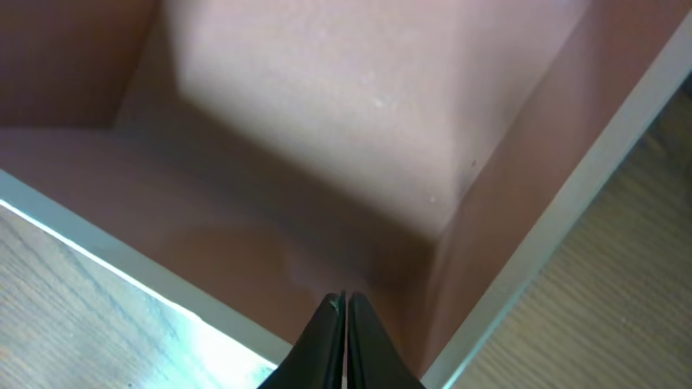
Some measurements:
how about the spot at pixel <413, 145>, is it farther than 10 centimetres from the camera
yes

Please report the distance between the lens and the spot at pixel <128, 116>. Report lengths in centimeters.
approx. 19.1 centimetres

The spot at pixel <678, 193> — depth in centimeters?
approx. 16.2 centimetres

Along the viewing direction, how far away is the spot at pixel <85, 318> in centimeters?
approx. 22.4 centimetres

Between the spot at pixel <128, 116> and the spot at pixel <678, 193>, how far is it in centimeters?
approx. 27.9 centimetres

What distance is there between the spot at pixel <347, 17> and the spot at pixel <406, 196> in centimeters?
approx. 9.2 centimetres

quick q: the spot at pixel <347, 17> under 8.4 centimetres from the cam?
no

